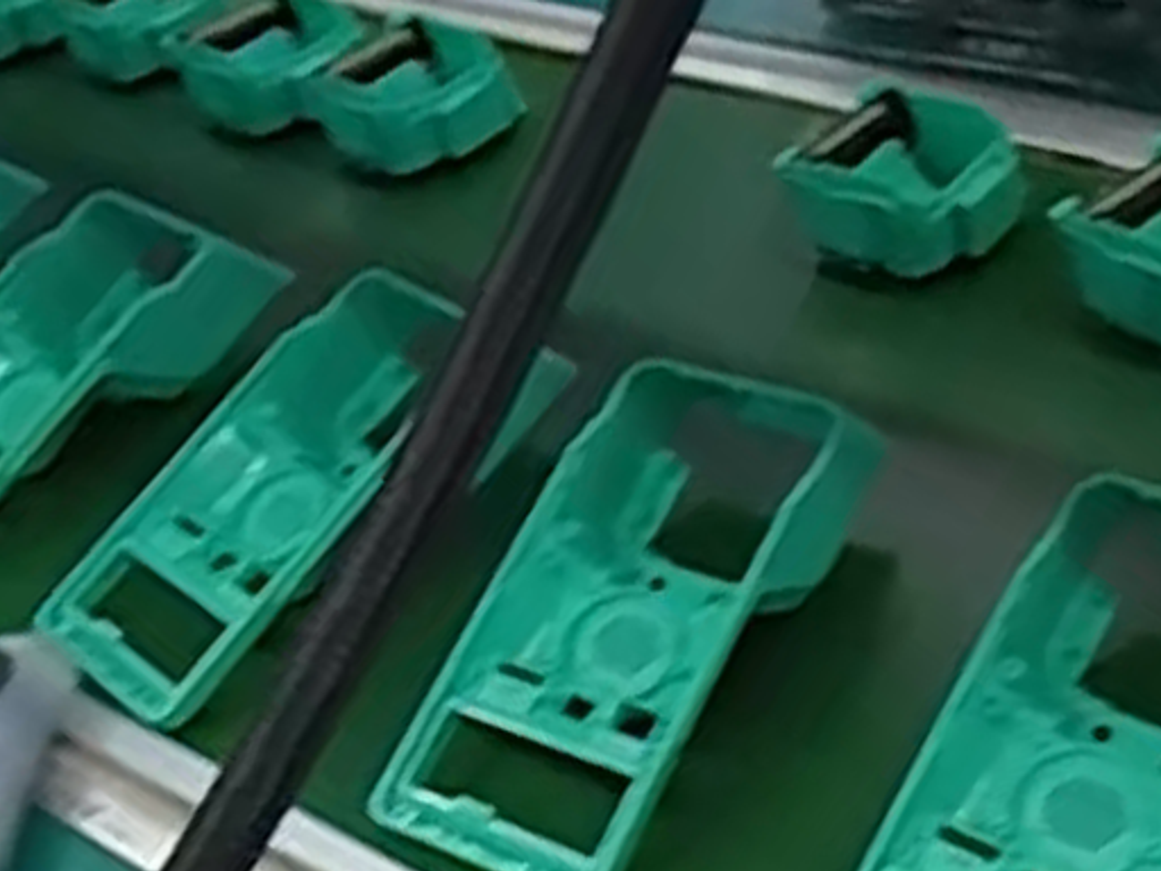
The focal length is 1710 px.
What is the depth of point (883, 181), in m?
0.656
